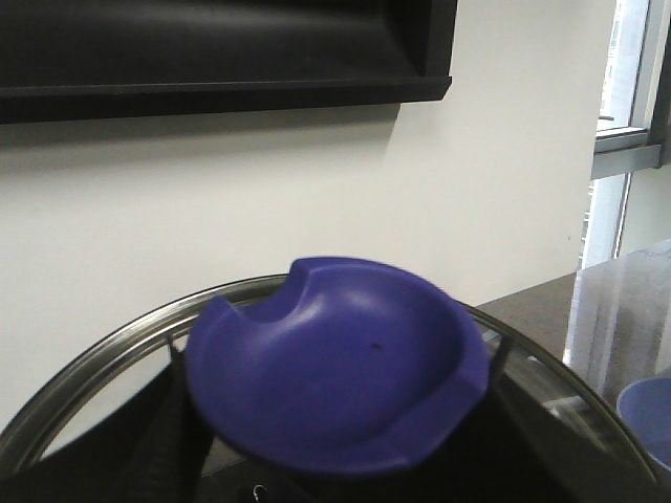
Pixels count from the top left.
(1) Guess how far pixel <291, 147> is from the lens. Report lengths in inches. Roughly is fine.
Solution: Maybe 20 inches.
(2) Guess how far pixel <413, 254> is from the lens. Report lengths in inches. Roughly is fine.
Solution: Maybe 25 inches.
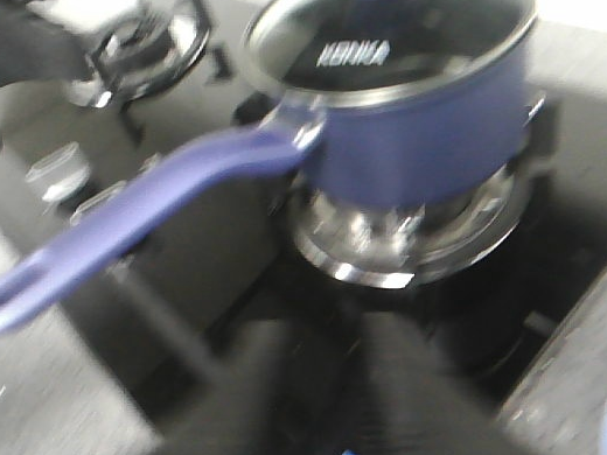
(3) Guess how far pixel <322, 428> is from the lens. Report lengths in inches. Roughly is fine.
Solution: Maybe 13 inches.
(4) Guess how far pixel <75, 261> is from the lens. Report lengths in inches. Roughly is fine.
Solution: Maybe 9 inches.
